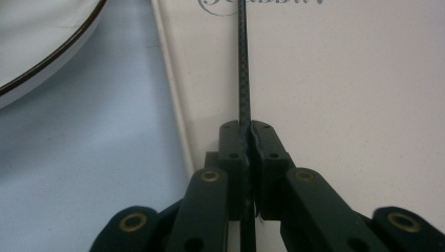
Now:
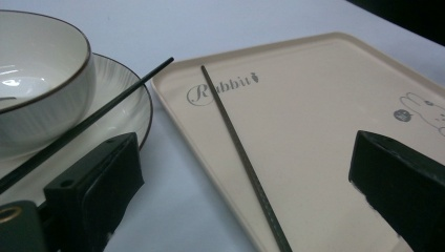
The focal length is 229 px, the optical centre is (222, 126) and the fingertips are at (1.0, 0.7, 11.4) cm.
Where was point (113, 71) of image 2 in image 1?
out of view
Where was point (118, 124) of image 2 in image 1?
[55, 6]
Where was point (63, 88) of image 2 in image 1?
out of view
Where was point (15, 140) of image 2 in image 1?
out of view
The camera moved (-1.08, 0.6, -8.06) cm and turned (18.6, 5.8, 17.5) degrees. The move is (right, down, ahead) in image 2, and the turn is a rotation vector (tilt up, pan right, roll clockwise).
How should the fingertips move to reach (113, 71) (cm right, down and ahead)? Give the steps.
Same point in image 1: out of view, so can't triangulate
Estimated depth ≈ 21.2 cm
Right of the camera = (x − centre x) × depth ÷ focal length = (113 − 222) × 21.2 ÷ 229 = -10.1 cm
Down from the camera = (y − centre y) × depth ÷ focal length = (71 − 126) × 21.2 ÷ 229 = -5.1 cm
Offset = (right, down, depth) − fingertips = (-10.1, -5.1, 21.2) − (1.0, 0.7, 11.4) = (-11.1, -5.8, 9.8) cm
Is that point where the fingertips would close? no
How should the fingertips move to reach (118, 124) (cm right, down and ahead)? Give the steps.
Same point in image 1: (55, 6)
Lens distortion: small
Corrected for the turn = (55, 6) rotated by (-18.6, -5.8, -17.5) degrees = (13, 140)
Shift in x = 13 − 118 = -105 px
Pixels from centre = 13 − 222 = -209 px
Depth = (focal length × move right − pixels from centre × move ahead) ÷ shift = (229 × (-1.08) − (-209) × (-8.06)) ÷ (-105) = (-247.32 − 1684.54) ÷ (-105) = -1931.86 ÷ (-105) = 18.4 cm
Right of the camera ≈ -8.5 cm
Down from the camera ≈ -0.1 cm
Offset = (right, down, depth) − fingertips = (-8.5, -0.1, 18.4) − (1.0, 0.7, 11.4) = (-9.5, -0.8, 7.0) cm
Is that point where the fingertips would close? no
